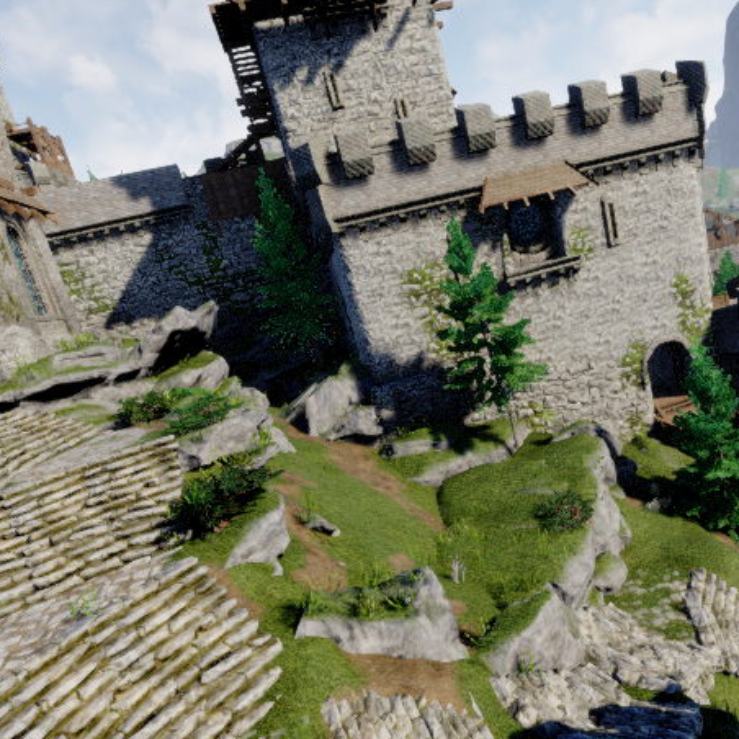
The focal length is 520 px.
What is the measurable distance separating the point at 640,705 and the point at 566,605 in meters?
3.99

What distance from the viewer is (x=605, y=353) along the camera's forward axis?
2751 centimetres

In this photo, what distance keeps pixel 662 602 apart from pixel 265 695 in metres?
13.7

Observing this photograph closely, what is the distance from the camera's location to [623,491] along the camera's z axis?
21936 mm

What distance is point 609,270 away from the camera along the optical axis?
88.2 feet

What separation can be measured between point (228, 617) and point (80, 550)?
167 inches

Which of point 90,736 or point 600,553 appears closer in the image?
point 90,736

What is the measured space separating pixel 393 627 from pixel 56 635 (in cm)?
624

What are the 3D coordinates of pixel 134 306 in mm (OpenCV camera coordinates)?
(-15658, -4202, 37565)

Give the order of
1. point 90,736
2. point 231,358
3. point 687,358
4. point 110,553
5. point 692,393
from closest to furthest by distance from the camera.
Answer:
point 90,736 → point 110,553 → point 692,393 → point 687,358 → point 231,358

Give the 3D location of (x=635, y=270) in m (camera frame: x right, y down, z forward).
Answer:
(14.40, -5.34, 27.05)

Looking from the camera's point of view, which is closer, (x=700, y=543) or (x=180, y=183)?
(x=700, y=543)

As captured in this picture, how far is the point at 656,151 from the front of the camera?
26007 mm

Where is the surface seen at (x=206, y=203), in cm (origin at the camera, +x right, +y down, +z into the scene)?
(-1075, -1114, 3709)

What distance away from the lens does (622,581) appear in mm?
17556

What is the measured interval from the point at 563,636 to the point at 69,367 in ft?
66.0

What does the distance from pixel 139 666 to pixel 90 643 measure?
3.28ft

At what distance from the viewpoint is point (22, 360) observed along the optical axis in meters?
20.9

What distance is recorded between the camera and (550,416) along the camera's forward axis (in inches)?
1056

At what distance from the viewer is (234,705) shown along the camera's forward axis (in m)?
8.89

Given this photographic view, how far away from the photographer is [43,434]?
1903 centimetres

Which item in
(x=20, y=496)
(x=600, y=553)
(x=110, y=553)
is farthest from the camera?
(x=600, y=553)

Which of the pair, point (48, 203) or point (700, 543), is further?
point (48, 203)
